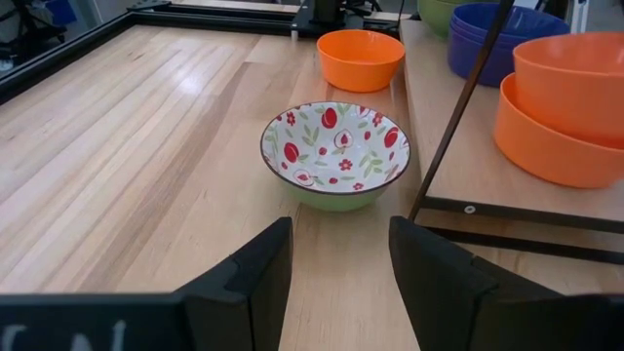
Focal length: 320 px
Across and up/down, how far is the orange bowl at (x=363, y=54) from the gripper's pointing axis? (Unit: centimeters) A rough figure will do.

6 right, 7 up

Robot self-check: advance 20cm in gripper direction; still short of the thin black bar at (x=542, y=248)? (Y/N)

N

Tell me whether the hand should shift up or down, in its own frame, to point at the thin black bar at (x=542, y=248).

down

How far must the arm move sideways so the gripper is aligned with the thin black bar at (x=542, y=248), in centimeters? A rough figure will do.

17 right

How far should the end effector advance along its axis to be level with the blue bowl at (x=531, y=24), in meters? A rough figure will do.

0.31

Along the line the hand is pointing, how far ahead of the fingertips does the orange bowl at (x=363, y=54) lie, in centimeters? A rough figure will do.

41

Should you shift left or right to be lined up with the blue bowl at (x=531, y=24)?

right

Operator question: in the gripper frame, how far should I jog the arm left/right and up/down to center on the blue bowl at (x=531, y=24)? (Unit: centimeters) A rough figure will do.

24 right, 10 up

